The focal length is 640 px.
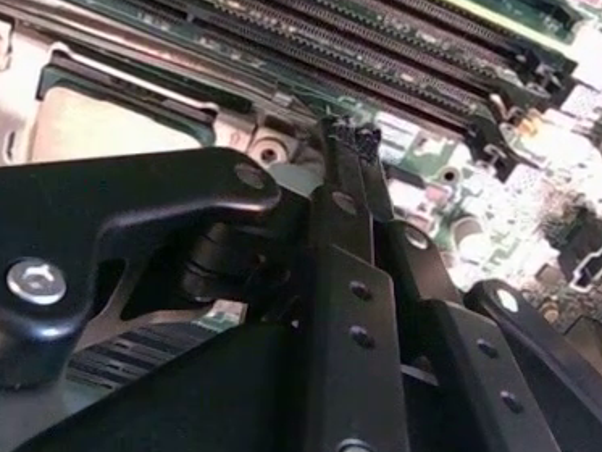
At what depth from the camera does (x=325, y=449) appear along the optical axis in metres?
0.07

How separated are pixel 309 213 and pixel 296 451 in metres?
0.06

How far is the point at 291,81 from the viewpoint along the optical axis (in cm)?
14.8

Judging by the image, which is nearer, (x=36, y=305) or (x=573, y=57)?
(x=36, y=305)

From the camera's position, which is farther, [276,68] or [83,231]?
[276,68]

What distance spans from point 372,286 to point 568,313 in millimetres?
115

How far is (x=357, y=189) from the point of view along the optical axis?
0.426 ft

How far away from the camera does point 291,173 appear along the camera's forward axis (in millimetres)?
135

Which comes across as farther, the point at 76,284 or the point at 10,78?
the point at 10,78

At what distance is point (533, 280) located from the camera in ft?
0.59

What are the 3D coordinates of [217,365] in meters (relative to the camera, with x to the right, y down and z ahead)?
(-0.010, 0.017, 0.078)

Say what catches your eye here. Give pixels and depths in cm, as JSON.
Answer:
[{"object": "cpu", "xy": [105, 117], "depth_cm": 14.8}]

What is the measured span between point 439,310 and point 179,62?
0.09m

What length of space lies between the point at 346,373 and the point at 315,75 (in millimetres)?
86

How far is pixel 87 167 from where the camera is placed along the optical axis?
3.76 inches

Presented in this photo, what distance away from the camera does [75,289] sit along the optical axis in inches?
2.94

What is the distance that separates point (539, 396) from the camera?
10.5 centimetres

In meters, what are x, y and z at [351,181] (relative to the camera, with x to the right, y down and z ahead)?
(0.010, -0.009, 0.132)
